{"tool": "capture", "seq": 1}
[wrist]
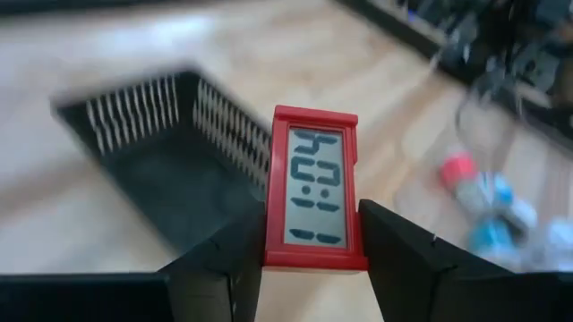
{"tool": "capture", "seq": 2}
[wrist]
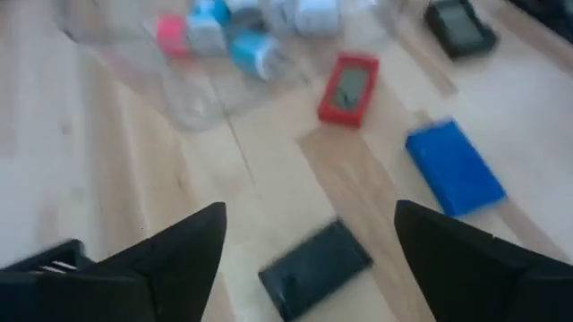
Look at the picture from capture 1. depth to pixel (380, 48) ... 50.1 cm
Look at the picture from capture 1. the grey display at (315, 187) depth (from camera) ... 10.0 cm
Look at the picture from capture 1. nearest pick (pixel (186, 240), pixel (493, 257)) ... Pixel (186, 240)
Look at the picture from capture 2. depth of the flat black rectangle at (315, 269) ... 18.1 cm
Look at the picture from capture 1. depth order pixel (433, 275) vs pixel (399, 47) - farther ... Pixel (399, 47)
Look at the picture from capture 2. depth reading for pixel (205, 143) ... 26.3 cm
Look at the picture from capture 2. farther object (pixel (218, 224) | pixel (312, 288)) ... Pixel (312, 288)
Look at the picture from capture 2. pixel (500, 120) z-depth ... 22.5 cm
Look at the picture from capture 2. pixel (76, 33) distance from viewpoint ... 39.6 cm
